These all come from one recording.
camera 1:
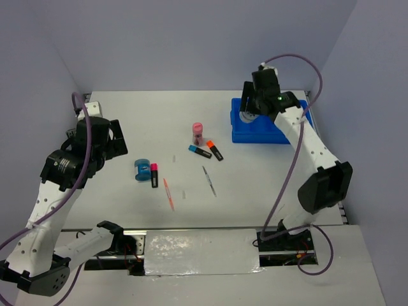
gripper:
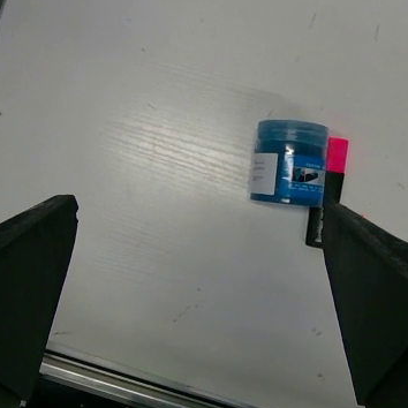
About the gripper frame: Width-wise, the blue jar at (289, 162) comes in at 62 mm.
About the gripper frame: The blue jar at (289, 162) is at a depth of 377 mm.
